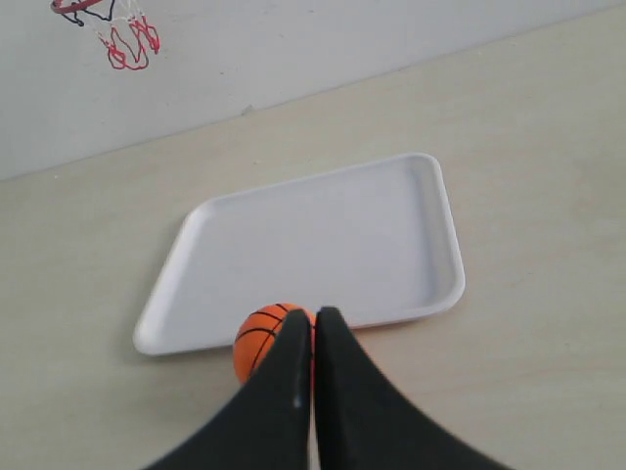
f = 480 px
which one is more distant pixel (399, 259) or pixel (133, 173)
pixel (133, 173)
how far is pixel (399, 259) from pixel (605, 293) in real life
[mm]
approximately 136 millimetres
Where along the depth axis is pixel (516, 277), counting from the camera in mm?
approximately 326 millimetres
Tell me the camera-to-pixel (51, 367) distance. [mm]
approximately 416 millimetres
